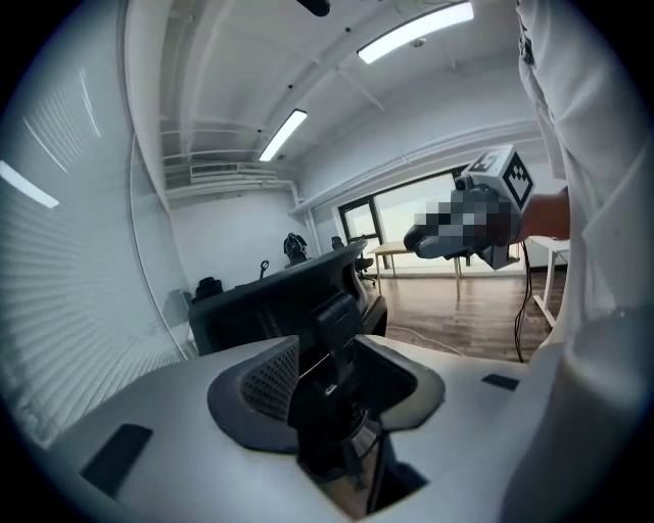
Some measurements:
The camera is separated from point (258, 190) by 3.4 meters.
Point (209, 251) appears at a camera distance of 2.6 meters.
Point (429, 286) has a depth from the camera of 2.3 meters.
